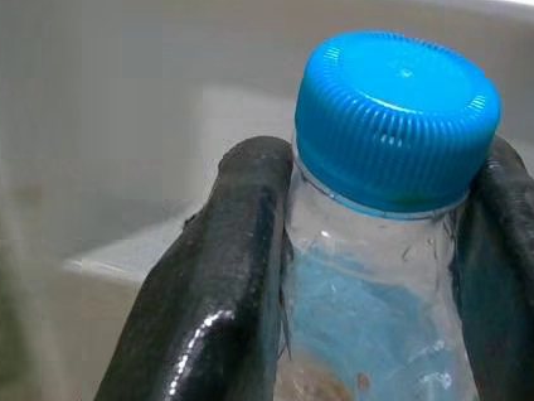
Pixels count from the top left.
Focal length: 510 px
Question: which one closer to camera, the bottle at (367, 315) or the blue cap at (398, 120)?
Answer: blue cap

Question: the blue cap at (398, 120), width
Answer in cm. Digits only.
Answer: 3.0

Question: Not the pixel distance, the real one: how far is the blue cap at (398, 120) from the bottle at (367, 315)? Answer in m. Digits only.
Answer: 0.040

